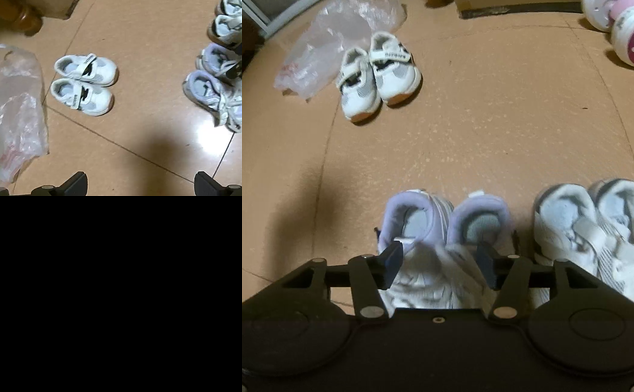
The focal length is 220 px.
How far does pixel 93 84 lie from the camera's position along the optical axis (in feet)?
1.689

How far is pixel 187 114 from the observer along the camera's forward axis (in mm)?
467

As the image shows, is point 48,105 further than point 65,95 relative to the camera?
Yes

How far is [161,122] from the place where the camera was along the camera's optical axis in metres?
0.482

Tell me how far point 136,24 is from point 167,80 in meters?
0.177

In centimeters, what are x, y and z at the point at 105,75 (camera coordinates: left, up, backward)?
(3.6, 5.4, -50.4)

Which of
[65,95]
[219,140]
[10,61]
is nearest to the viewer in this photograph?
[219,140]

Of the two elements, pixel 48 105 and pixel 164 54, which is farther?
pixel 48 105

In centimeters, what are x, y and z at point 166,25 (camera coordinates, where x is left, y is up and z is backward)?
(-11.2, 18.7, -52.2)

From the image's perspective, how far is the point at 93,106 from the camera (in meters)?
0.499

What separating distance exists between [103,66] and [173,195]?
34.0cm

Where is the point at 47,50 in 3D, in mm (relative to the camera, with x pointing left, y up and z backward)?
(226, 150, -629)

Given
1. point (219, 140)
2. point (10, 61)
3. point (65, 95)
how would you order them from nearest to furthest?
point (219, 140), point (65, 95), point (10, 61)

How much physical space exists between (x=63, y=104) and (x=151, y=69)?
25.1 cm

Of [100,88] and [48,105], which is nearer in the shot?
[100,88]

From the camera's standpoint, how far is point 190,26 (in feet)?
1.649

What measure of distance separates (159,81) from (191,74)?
0.331 ft

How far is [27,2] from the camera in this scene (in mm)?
555

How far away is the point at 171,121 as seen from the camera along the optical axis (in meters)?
0.476

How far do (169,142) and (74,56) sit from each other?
0.302 m

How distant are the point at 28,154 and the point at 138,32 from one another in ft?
1.427

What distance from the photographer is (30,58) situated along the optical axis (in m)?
0.618

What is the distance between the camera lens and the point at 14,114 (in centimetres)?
53.2
